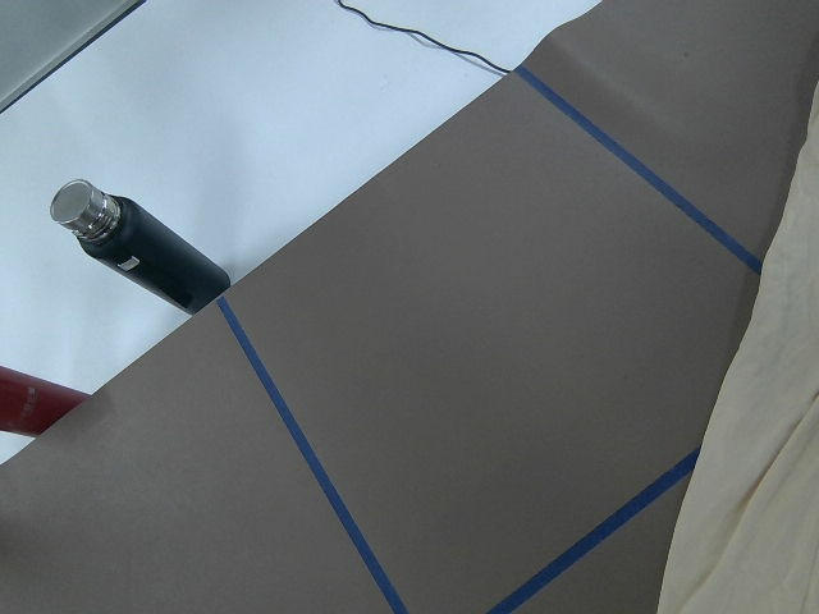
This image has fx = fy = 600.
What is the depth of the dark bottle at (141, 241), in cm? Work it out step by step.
Real size ~ 6.6 cm
Endpoints: (120, 273), (155, 220)
Size in the image = sqrt((155 - 120)**2 + (273 - 220)**2) = 64 px
Depth = focal length * real size / size in the image = 600 * 6.6 / 64 = 61.9 cm
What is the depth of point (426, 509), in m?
0.497
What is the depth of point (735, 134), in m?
0.542
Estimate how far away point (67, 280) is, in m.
0.846
